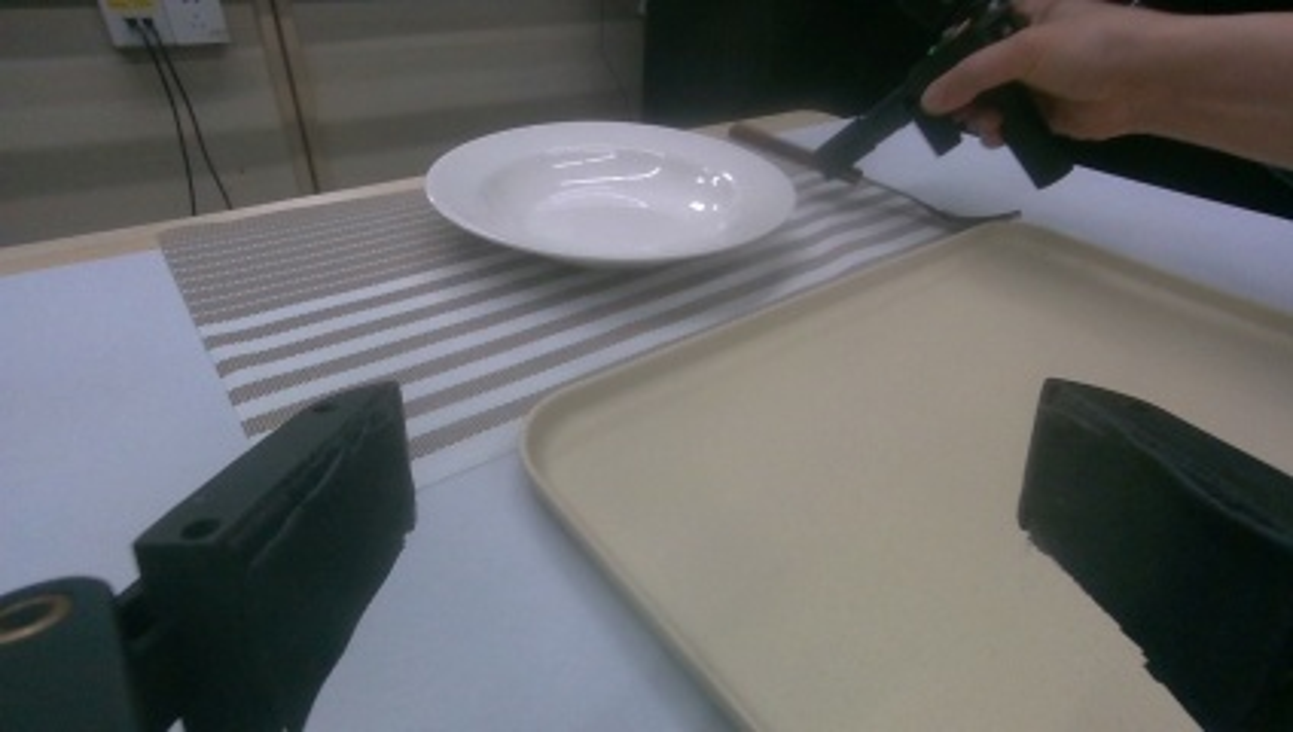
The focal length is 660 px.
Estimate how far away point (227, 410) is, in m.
0.260
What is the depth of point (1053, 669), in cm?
18.5
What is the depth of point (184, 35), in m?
1.161
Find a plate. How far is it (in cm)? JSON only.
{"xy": [605, 193], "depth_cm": 44.2}
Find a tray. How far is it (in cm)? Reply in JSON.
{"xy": [779, 468], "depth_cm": 24.5}
